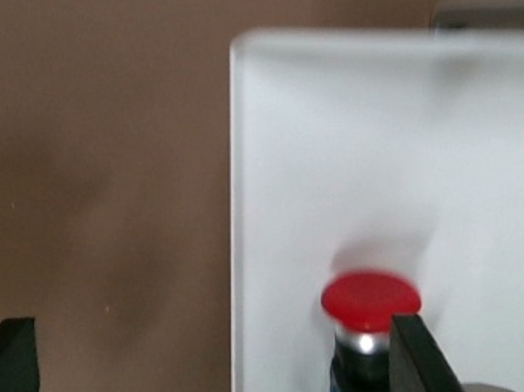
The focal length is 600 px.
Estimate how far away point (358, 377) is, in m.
0.23
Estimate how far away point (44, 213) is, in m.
0.40
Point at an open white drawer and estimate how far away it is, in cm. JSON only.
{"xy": [281, 197], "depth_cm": 23.4}
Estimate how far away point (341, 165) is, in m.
0.23
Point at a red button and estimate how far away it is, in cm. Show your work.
Position in the image: (369, 298)
Edges: (321, 299), (420, 304)
Apparent size = √((420 − 321)² + (304 − 299)²) = 99 px
True size ≈ 3.7 cm
Distance from the camera = focal length × true size ÷ apparent size = 600 × 3.7 ÷ 99 = 22.4 cm
